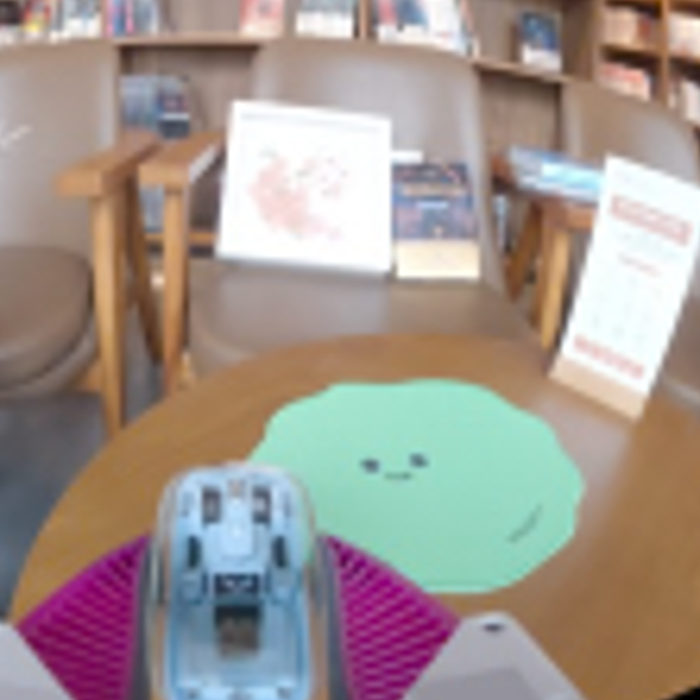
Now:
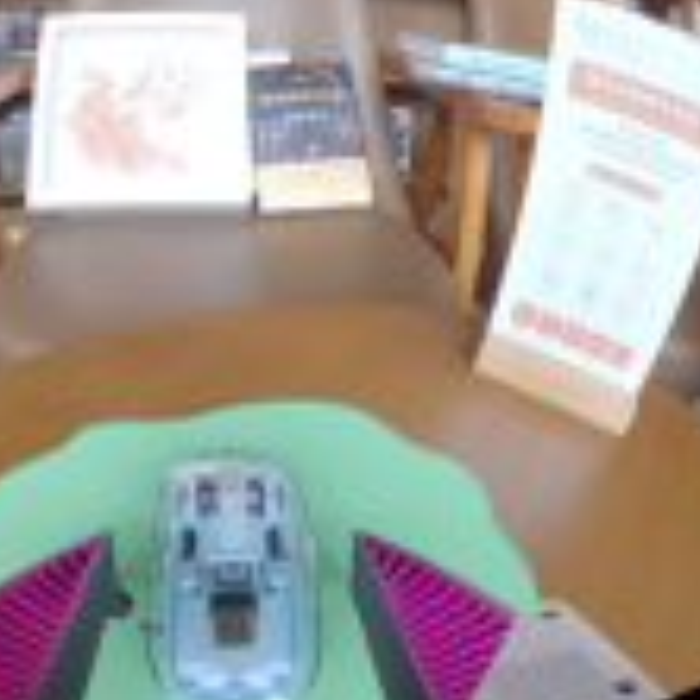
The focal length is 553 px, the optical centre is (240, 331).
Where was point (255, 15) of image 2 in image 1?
[397, 119]
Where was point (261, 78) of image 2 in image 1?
[401, 172]
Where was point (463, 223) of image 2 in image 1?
[546, 298]
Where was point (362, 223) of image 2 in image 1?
[471, 293]
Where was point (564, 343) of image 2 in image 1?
[603, 363]
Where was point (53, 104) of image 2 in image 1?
[239, 175]
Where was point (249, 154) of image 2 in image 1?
[390, 232]
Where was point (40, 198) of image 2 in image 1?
[228, 249]
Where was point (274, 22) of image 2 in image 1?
[411, 125]
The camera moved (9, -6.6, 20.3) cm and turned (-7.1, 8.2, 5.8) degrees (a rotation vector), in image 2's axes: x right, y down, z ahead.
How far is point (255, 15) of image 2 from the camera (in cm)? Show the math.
Match in image 1: (397, 119)
Lens distortion: too large to triangulate
Depth ~ 73.0 cm
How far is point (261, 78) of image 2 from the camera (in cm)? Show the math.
Match in image 1: (401, 172)
Lens distortion: too large to triangulate
Depth ~ 71.1 cm
